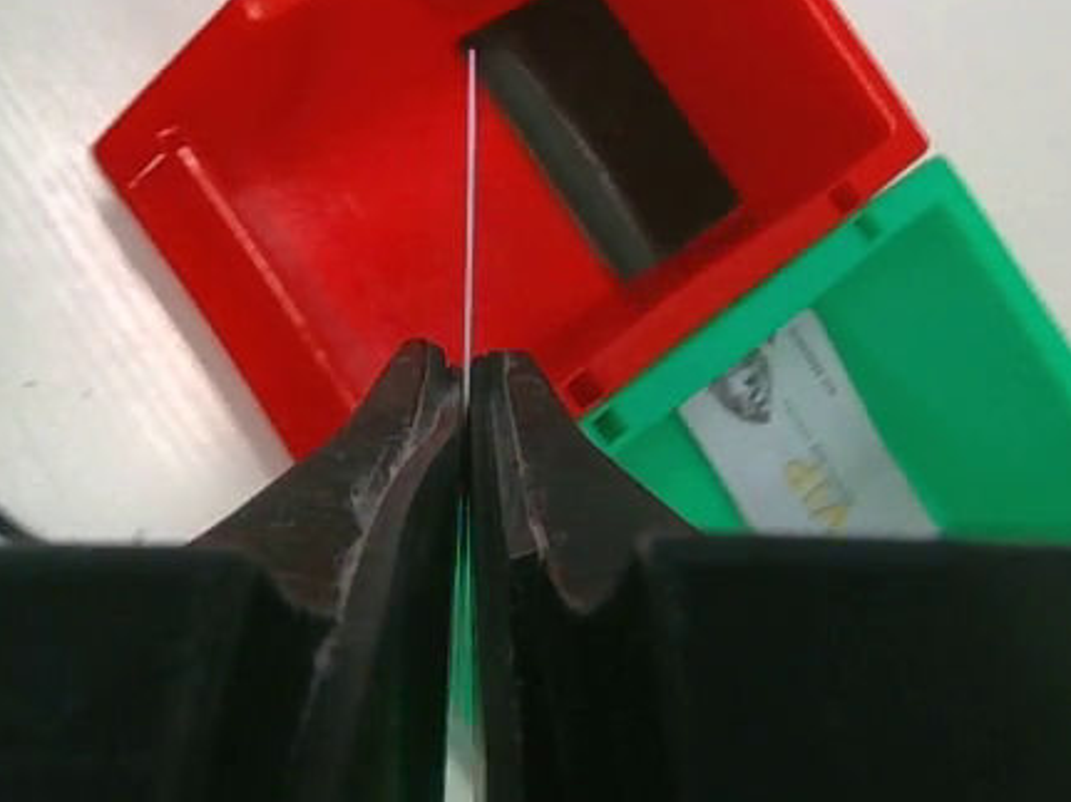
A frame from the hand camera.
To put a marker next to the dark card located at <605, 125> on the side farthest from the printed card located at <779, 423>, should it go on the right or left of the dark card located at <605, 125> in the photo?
left

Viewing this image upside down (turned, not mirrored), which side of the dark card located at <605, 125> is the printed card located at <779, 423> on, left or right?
left

